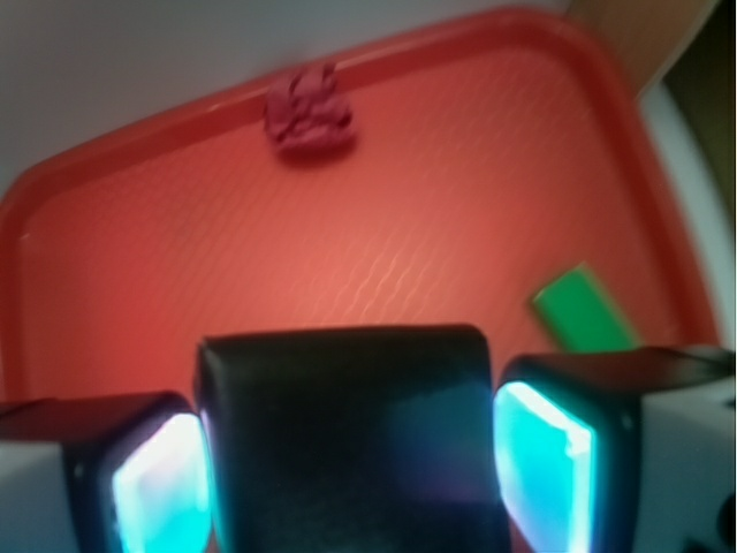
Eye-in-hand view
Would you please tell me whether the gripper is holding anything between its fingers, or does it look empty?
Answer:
It looks empty.
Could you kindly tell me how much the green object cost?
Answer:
Sorry, the photo can't tell that.
distance from camera to the red tray at pixel 139,312? Answer in inches. Just the number.
Answer:
8.8
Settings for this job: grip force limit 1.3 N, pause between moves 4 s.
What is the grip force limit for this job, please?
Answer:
1.3 N
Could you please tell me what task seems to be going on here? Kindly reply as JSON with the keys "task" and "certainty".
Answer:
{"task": "possibly picking up or sorting small items on a tray", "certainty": "low"}
Work out how far pixel 342,308 is from the camera's viewpoint. Answer in inches. Just the number.
Answer:
8.3
